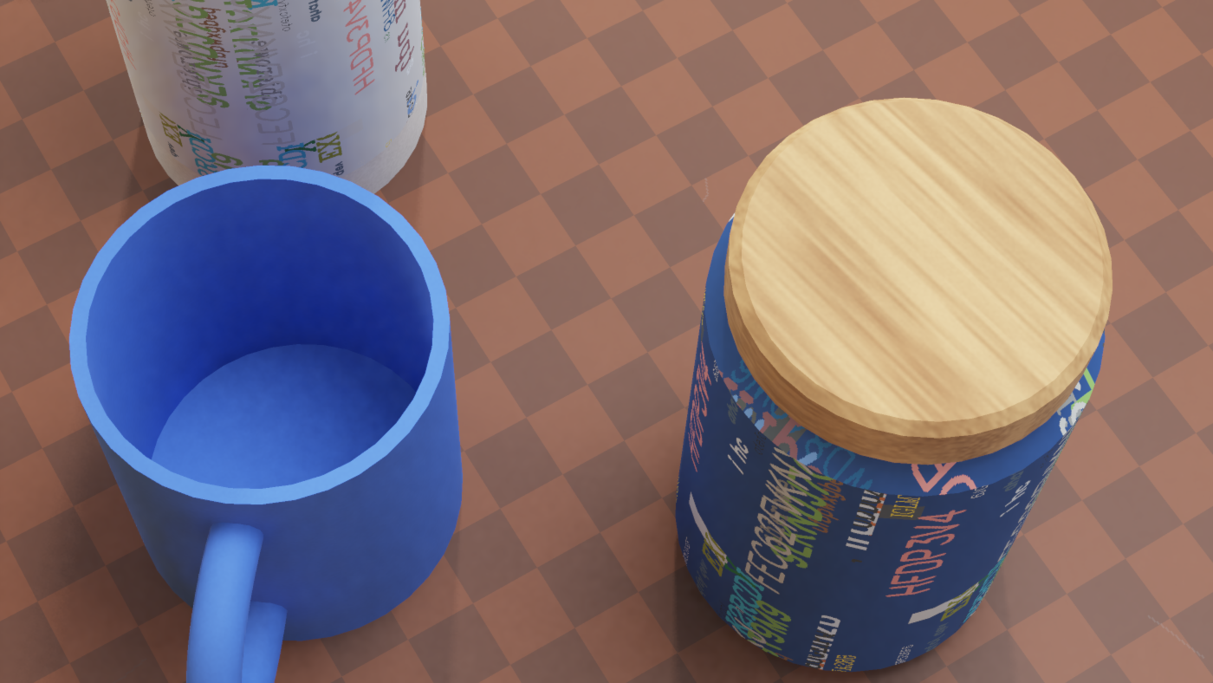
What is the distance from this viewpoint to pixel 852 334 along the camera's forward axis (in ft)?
1.202

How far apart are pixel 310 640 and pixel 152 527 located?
5.1cm

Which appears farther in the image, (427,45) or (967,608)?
(427,45)

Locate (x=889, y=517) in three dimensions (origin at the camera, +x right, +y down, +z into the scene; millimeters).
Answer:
(49, 30, 385)

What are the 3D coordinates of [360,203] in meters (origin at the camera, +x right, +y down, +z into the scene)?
(-0.047, -0.026, 0.427)

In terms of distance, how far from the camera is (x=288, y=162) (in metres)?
0.487

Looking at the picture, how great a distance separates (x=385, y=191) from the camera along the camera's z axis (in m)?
0.516

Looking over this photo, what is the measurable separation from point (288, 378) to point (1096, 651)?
183 mm

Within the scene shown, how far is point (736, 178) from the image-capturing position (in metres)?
0.520

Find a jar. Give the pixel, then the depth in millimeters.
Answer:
(885, 378), 363 millimeters

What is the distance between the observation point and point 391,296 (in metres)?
0.456

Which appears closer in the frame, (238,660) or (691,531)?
(238,660)

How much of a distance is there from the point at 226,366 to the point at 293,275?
38mm

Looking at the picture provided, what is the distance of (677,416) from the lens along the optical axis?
0.493 meters

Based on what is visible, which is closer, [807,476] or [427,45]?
[807,476]

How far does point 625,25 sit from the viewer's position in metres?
0.538

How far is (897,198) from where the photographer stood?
37.8 centimetres

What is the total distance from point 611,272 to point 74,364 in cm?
14.0
